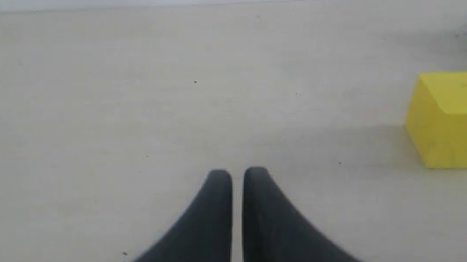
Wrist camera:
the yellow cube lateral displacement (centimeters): right by 17.6
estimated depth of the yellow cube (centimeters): 34.4
